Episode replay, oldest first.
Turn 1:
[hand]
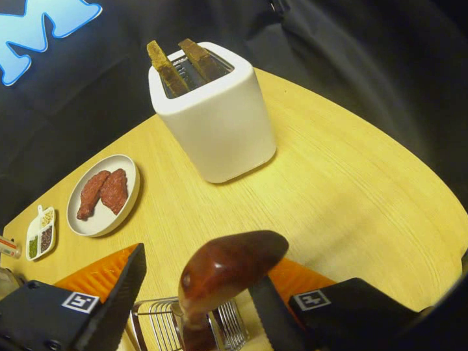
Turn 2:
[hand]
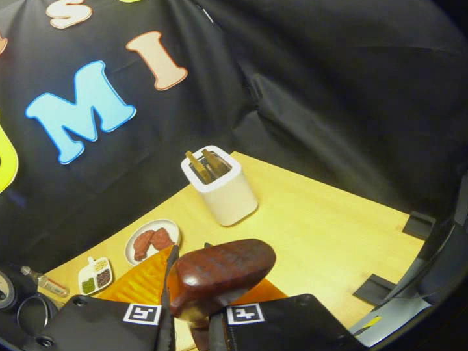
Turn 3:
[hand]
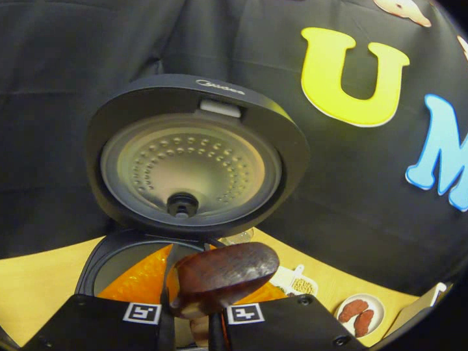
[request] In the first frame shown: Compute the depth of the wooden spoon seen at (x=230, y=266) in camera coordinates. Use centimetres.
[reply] Around 6.7 cm
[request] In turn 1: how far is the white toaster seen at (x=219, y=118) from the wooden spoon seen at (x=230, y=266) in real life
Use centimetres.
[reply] Around 16.8 cm
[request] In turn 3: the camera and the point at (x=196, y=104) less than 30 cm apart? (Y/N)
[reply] Y
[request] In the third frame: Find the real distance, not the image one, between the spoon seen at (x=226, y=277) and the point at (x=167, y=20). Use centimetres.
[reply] Around 96.7 cm
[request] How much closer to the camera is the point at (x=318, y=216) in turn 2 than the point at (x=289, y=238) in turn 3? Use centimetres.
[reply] 17.6 cm
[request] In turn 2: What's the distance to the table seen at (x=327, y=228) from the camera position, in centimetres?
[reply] Around 43.1 cm
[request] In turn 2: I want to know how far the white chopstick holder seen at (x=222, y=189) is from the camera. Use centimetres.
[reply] Around 47.1 cm
